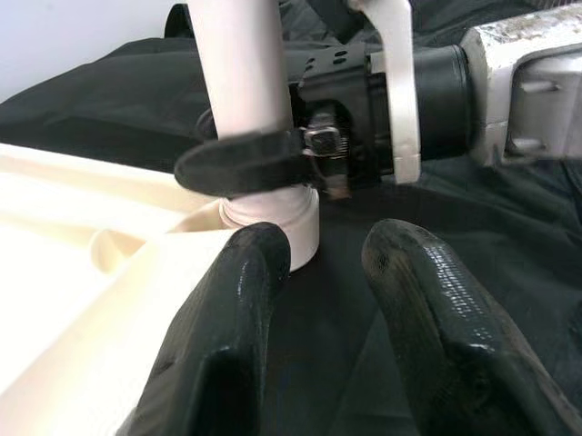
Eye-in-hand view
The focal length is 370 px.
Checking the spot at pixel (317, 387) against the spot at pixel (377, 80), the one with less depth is the spot at pixel (377, 80).
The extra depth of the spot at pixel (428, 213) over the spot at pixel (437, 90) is 96mm.
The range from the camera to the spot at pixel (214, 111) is 153mm.
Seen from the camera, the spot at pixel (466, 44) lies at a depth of 136mm.
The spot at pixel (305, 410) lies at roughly 154mm from the camera.
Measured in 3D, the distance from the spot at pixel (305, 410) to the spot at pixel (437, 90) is 138mm.
